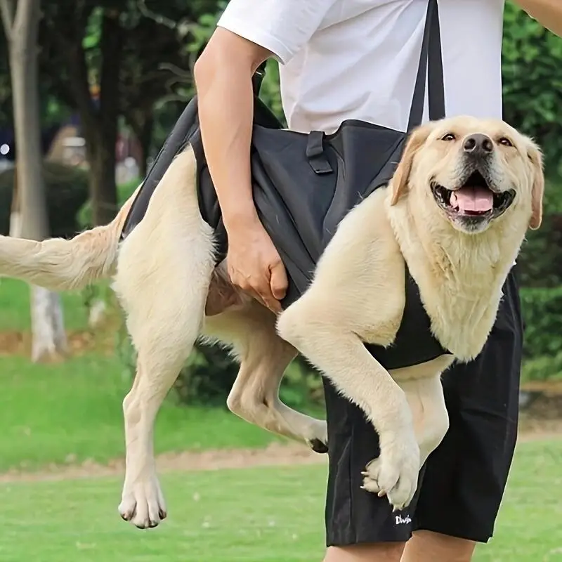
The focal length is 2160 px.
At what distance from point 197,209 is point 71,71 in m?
16.5

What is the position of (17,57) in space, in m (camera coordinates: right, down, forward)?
(-2.18, -1.85, 17.91)

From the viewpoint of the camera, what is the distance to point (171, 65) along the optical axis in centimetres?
2034

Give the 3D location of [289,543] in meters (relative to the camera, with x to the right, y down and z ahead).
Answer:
(0.04, 1.19, 9.83)

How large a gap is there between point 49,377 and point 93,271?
12.1 meters

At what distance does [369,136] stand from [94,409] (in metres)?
11.8

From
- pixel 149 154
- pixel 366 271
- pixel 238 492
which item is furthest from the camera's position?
pixel 149 154

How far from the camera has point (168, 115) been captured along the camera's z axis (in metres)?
21.4

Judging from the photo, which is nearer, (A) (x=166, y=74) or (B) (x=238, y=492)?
(B) (x=238, y=492)

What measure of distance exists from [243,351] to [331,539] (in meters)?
1.00

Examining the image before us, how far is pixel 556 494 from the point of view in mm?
11570

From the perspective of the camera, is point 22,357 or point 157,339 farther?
point 22,357

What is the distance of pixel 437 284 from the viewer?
433 centimetres

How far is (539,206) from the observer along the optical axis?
14.6 feet

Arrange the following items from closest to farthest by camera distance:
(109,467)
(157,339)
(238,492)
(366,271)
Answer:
(366,271), (157,339), (238,492), (109,467)

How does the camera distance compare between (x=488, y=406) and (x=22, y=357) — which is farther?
(x=22, y=357)

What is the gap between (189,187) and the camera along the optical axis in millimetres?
5070

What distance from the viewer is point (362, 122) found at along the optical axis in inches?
177

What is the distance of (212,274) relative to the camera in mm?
5055

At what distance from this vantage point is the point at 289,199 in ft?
14.8

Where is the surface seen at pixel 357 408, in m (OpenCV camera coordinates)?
(0.16, 0.27, 4.58)

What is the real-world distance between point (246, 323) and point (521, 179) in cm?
137

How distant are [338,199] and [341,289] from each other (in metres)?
0.21
